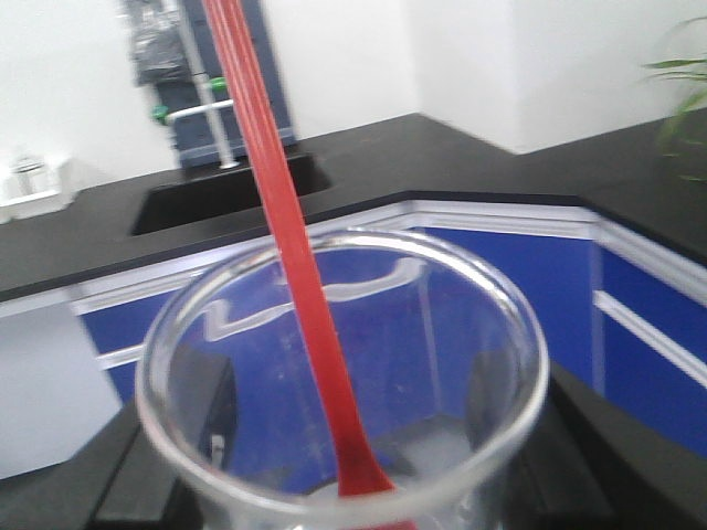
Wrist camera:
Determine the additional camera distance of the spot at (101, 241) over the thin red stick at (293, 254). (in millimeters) Approximately 1226mm
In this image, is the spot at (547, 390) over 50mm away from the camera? Yes
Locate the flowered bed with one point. No flowered bed visible
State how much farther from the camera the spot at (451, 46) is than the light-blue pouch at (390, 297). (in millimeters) Not in this picture
